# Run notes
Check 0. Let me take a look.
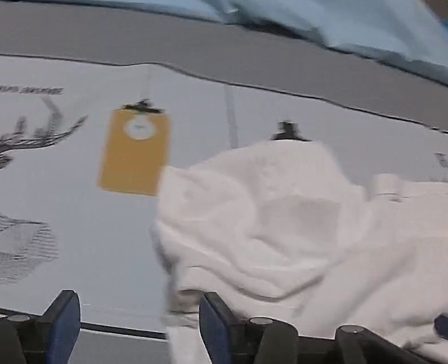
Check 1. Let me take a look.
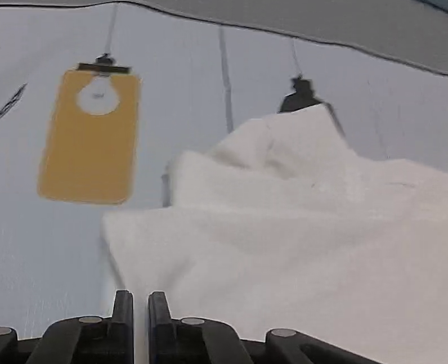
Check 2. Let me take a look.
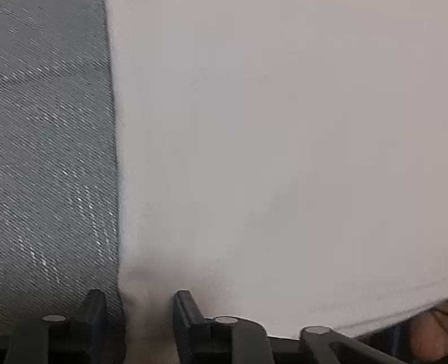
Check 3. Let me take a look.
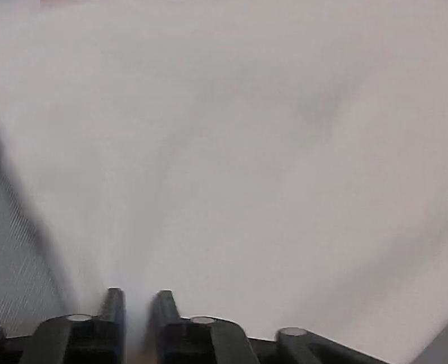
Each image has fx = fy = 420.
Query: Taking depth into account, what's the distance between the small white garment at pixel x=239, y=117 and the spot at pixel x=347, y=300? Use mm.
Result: 112mm
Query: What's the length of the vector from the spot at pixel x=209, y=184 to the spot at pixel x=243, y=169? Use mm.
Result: 21mm
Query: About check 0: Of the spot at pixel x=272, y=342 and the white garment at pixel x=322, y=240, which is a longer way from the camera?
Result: the white garment at pixel x=322, y=240
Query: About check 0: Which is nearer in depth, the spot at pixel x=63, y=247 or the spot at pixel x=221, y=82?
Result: the spot at pixel x=63, y=247
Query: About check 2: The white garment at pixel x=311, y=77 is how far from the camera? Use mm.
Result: 207mm
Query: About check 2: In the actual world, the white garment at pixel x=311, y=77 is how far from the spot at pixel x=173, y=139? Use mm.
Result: 80mm
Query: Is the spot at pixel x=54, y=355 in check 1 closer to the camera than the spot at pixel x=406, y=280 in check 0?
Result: yes
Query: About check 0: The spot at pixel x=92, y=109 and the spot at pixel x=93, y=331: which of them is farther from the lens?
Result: the spot at pixel x=92, y=109
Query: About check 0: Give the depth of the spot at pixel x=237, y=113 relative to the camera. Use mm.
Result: 480mm
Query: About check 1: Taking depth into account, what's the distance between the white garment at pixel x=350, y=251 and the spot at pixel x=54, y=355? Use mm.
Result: 239mm
